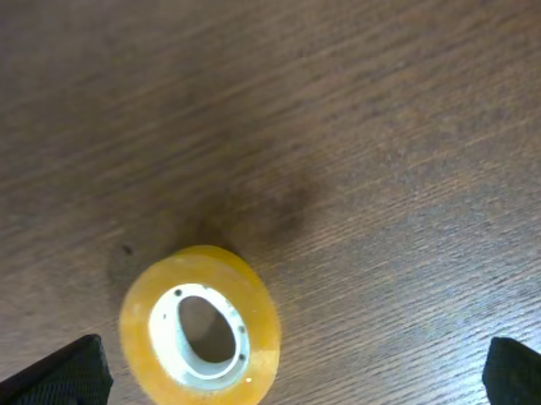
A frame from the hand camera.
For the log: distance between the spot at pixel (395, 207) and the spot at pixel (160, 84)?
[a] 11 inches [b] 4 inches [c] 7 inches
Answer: b
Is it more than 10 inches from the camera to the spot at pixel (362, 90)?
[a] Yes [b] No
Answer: b
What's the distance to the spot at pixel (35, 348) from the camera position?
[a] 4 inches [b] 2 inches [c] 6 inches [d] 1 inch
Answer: c
